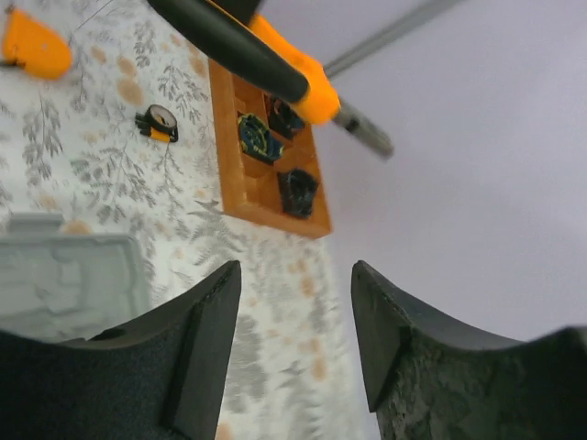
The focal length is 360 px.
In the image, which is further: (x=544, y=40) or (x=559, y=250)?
(x=544, y=40)

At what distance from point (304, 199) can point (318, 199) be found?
0.116m

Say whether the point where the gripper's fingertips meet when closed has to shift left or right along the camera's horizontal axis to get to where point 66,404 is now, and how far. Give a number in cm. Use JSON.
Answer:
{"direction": "left", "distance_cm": 2.5}

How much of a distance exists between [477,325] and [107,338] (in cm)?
65.6

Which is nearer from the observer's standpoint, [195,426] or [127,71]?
[195,426]

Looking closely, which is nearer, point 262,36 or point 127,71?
point 262,36

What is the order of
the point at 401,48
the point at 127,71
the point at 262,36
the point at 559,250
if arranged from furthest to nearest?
the point at 401,48 > the point at 559,250 > the point at 127,71 > the point at 262,36

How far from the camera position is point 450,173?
2.236ft

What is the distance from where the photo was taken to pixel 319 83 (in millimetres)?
181

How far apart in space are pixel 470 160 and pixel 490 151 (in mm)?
36

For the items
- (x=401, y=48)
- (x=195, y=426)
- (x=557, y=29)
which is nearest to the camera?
(x=195, y=426)

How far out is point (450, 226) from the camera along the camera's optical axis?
2.176 ft

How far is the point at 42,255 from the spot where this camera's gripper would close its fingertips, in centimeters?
28.4

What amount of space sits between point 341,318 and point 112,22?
641 millimetres

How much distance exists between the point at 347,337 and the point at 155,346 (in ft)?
2.360

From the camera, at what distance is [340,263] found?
783 mm

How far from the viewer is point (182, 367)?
0.067 metres

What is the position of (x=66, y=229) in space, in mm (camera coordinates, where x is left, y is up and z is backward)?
(230, -5, -355)

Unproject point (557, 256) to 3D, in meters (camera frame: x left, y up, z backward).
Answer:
(-0.410, -0.051, -0.559)

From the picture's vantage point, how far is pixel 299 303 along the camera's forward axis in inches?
25.16

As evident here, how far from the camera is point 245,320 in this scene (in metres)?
0.518

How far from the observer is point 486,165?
2.119ft

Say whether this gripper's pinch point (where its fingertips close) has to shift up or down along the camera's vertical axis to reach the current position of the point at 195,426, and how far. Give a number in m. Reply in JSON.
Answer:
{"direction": "down", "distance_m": 0.026}

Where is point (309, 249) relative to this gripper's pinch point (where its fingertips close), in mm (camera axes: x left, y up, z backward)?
(-26, -33, -579)

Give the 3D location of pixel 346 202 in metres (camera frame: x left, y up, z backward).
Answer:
(-0.110, 0.049, -0.804)

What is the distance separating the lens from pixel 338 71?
882 mm

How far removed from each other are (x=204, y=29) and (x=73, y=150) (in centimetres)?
32.2
